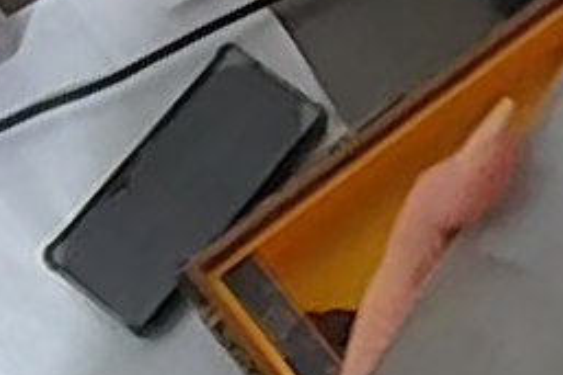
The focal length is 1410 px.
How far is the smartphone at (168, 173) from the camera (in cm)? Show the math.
Opposite edges: (284, 80), (90, 300)
Physical span across the view ≈ 16.8 cm
Span in pixels = √((284 − 90)² + (300 − 80)²) = 293 px
Distance from the camera = focal length × physical span / span in pixels = 1410 × 16.8 / 293 = 80.8 cm
